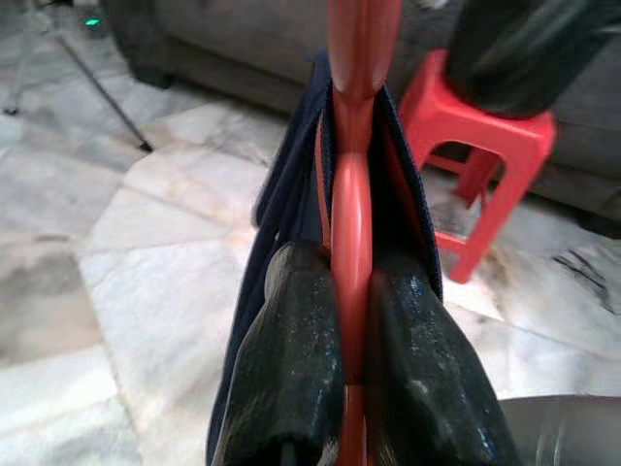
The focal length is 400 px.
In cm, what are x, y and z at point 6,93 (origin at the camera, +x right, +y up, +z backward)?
(-94.0, 42.0, -118.7)

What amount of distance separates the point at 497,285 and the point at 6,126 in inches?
56.56

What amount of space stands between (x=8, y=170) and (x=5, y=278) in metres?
0.33

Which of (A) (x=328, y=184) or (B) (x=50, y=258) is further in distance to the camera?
(B) (x=50, y=258)

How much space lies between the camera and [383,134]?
3.64 inches

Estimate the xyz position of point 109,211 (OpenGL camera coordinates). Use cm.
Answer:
(-51.7, 5.0, -98.2)

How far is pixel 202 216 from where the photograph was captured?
1024mm

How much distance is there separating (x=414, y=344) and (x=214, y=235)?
972 mm

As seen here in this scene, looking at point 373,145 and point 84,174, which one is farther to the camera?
point 84,174

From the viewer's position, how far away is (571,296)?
3.514 feet

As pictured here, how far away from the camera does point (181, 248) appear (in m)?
0.95

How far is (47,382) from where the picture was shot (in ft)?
2.38

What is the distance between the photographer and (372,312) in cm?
7.3

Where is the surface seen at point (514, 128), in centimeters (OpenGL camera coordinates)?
(39.8, 20.2, -76.3)

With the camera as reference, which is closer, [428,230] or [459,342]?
[459,342]

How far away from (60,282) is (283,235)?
88.5 centimetres

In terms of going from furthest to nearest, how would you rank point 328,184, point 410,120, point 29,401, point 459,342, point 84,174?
point 84,174, point 410,120, point 29,401, point 328,184, point 459,342

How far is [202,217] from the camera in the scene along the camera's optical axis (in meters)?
1.02

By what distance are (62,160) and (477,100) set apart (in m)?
1.05

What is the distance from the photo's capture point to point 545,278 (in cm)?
109.6

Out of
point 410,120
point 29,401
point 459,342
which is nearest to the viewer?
point 459,342

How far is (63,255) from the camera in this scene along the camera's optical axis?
88.8 cm

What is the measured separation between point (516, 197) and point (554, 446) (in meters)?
0.66
